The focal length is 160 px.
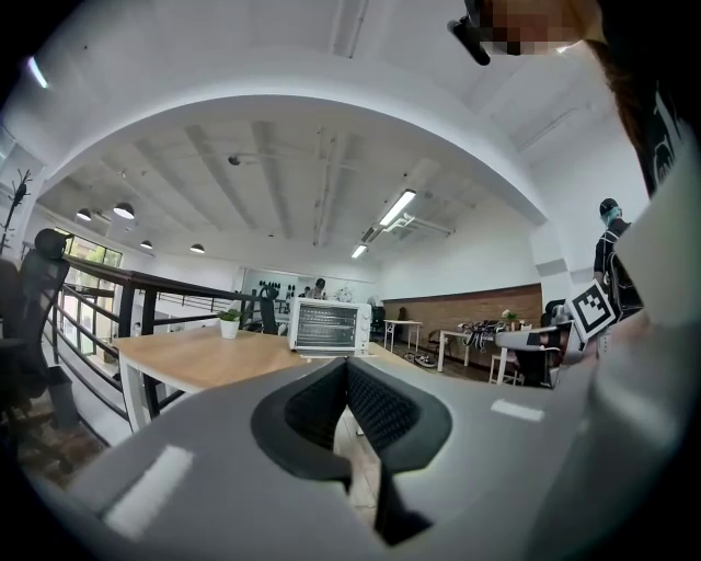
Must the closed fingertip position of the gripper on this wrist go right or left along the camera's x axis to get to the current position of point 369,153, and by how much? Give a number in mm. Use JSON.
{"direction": "right", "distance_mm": 405}

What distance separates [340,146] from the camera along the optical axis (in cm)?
226.7

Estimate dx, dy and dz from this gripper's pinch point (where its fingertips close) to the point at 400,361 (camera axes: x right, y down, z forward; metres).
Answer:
(0.260, 0.358, 0.633)

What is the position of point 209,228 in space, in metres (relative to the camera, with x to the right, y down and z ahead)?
(-5.509, -1.997, 5.449)

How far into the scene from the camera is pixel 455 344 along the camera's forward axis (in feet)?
10.115

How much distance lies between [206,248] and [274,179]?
4444 mm

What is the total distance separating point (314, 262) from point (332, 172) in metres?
3.956

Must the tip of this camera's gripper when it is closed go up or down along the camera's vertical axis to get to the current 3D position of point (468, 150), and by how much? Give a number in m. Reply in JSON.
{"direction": "up", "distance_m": 1.026}

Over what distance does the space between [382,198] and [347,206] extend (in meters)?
0.979

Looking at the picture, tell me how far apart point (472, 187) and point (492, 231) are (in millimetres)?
911

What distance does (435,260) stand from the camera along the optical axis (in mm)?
3983

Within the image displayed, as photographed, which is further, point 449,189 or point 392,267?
point 392,267

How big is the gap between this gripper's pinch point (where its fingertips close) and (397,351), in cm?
436.3

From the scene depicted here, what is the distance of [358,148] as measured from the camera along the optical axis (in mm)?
2384

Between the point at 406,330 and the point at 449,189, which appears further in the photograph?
the point at 406,330

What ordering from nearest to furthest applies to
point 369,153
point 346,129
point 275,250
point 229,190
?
point 346,129
point 369,153
point 229,190
point 275,250

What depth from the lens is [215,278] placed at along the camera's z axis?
5.382 m

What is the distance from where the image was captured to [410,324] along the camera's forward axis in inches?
181.50

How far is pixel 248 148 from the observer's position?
244.6cm

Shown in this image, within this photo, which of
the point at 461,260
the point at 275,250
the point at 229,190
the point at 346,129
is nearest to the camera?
the point at 346,129

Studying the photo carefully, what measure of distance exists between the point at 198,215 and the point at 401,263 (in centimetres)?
736.2

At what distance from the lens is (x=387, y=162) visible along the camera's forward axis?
8.495ft

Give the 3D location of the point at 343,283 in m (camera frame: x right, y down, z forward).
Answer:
(-0.102, 0.222, 6.552)

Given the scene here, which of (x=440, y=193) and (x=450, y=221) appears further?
(x=450, y=221)

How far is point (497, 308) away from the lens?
2.252m

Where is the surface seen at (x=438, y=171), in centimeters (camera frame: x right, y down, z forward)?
(161.9, -185.8, 237.7)

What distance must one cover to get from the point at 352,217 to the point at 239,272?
4642mm
